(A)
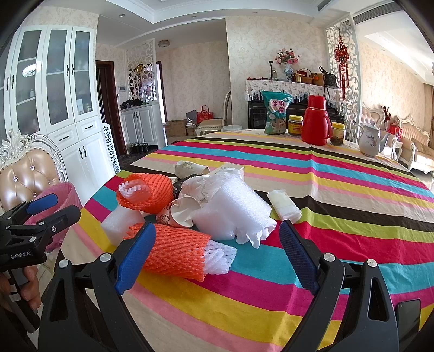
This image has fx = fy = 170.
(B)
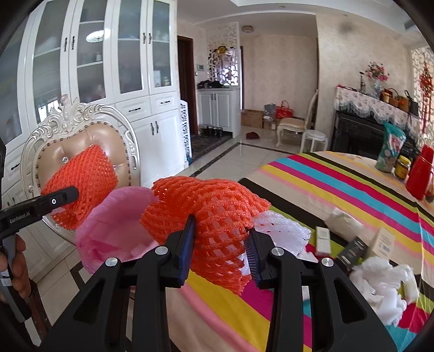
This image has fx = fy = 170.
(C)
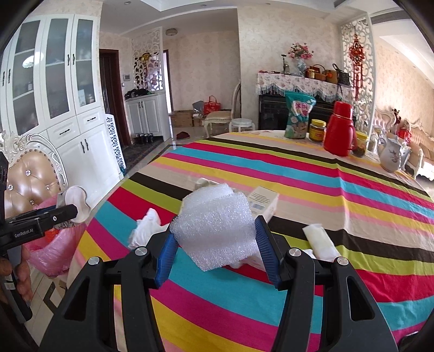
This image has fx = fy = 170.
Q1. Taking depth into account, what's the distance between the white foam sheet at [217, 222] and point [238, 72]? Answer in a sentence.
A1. The vector from the white foam sheet at [217, 222] to point [238, 72] has a length of 408.7 centimeters.

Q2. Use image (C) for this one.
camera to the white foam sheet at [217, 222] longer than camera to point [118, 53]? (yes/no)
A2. No

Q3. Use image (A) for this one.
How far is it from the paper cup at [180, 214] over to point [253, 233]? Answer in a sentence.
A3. Point [253, 233] lies at a distance from the paper cup at [180, 214] of about 11.4 centimeters.

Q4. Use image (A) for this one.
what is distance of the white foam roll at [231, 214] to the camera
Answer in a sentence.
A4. The range from the camera to the white foam roll at [231, 214] is 23.0 centimeters.

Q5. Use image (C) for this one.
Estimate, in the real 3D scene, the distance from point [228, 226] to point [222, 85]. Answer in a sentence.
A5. Point [228, 226] and point [222, 85] sit about 412.2 centimeters from each other.

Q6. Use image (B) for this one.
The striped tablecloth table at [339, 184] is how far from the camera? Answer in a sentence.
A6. The striped tablecloth table at [339, 184] sits 45.1 centimeters from the camera.

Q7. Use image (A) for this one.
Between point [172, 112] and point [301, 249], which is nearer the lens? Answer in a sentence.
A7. Looking at point [301, 249] and point [172, 112], the camera sits closer to point [301, 249].

